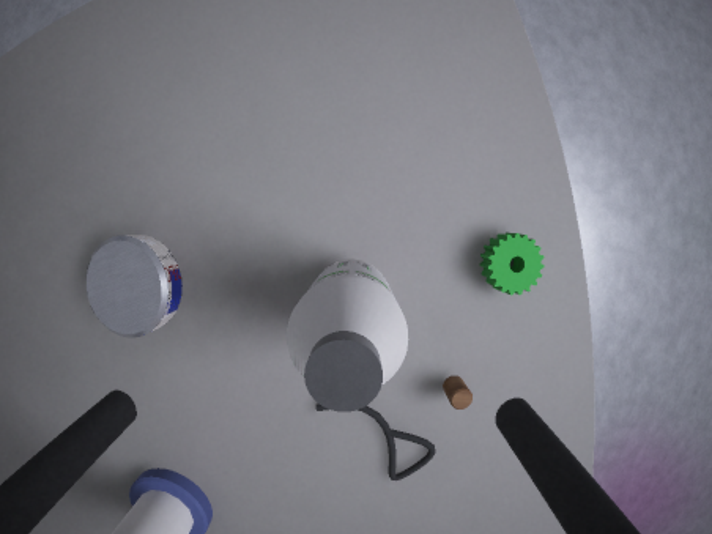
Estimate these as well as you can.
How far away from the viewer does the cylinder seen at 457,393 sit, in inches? 11.6 in
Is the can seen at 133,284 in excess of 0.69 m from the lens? no
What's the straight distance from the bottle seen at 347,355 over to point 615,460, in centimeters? 161.0 cm
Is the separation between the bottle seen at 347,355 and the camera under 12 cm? no
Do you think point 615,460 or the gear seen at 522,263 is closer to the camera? the gear seen at 522,263
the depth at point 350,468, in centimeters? 33.6 cm
